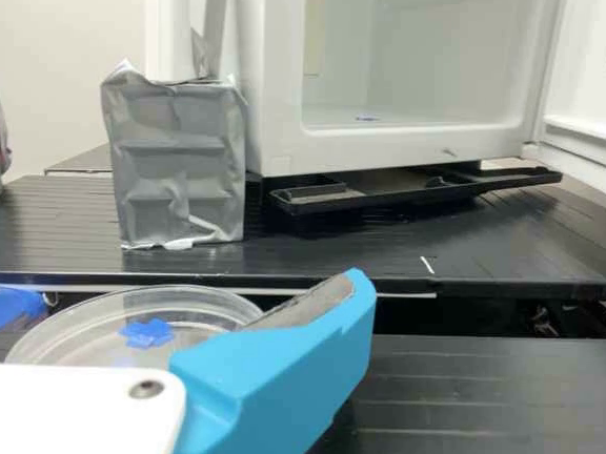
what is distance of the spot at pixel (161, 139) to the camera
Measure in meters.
About 0.303 m.
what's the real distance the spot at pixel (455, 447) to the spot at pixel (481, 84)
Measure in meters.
About 0.462 m, straight-line.
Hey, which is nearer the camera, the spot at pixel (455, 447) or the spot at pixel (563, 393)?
Closer: the spot at pixel (455, 447)
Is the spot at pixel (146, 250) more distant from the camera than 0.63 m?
no
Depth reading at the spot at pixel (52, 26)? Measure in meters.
Roughly 0.888 m from the viewpoint.
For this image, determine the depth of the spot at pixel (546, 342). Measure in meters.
0.212 m.
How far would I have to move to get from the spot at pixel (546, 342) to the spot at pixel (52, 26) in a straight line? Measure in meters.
About 1.004 m, straight-line.
